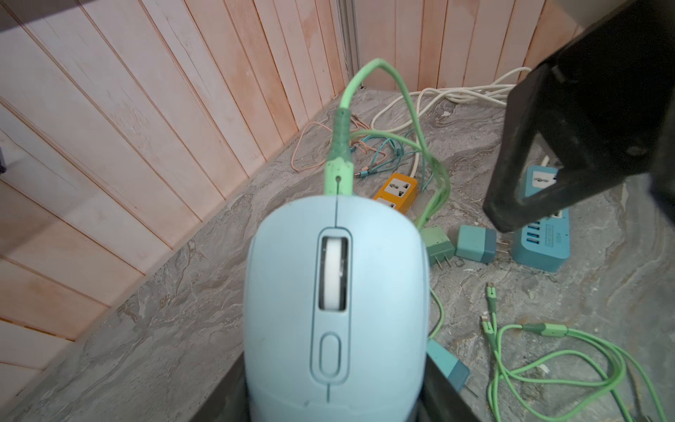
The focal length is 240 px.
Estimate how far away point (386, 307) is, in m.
0.062
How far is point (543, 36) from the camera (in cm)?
48.6
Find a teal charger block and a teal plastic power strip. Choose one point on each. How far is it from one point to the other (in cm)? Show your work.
Teal charger block: at (476, 239), depth ~ 31.9 cm
Teal plastic power strip: at (540, 249), depth ~ 29.1 cm
Gap across the image ~ 6.1 cm
Depth gap = 31.9 - 29.1 = 2.8 cm
Total distance = sqrt(gap across the image**2 + depth gap**2) = sqrt(6.1**2 + 2.8**2) = 6.7 cm
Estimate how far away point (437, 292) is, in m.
0.314
